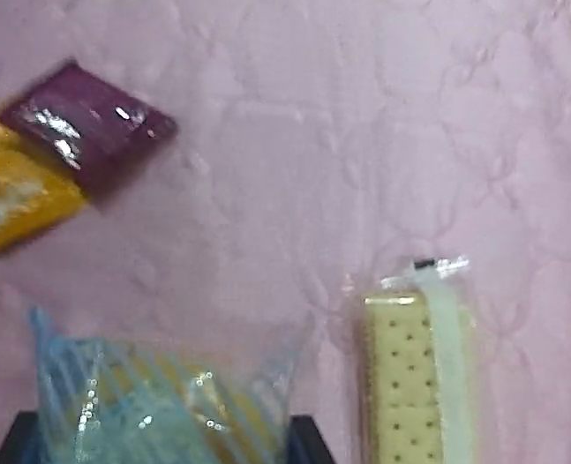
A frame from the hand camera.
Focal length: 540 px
Distance of the surface at (304,317) from the lens, in centimetres?
Answer:
20.1
depth from camera for the surface at (323,198)
[centimetres]
Answer:
22.4
how much deeper in the frame is the surface at (485,75) than the surface at (330,385)
[centimetres]
Answer:
7.2
How much distance separates the camera from the surface at (560,241), in centimetres?
Answer:
22.1
In this picture, how far from the camera is the surface at (335,360), in centimetres?
Answer:
19.4
